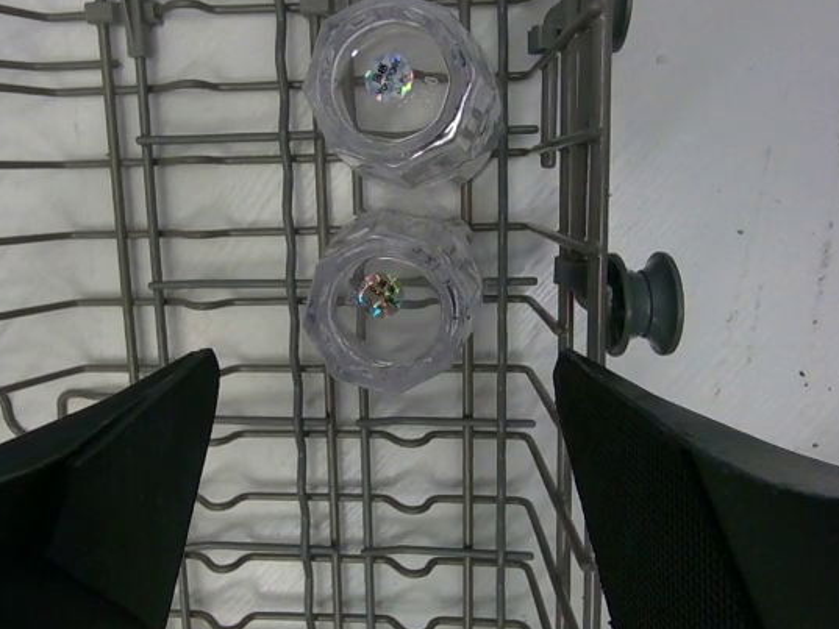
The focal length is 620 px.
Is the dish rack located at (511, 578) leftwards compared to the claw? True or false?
false
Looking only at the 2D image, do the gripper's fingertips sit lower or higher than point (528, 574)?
higher
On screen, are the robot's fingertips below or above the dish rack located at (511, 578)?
above
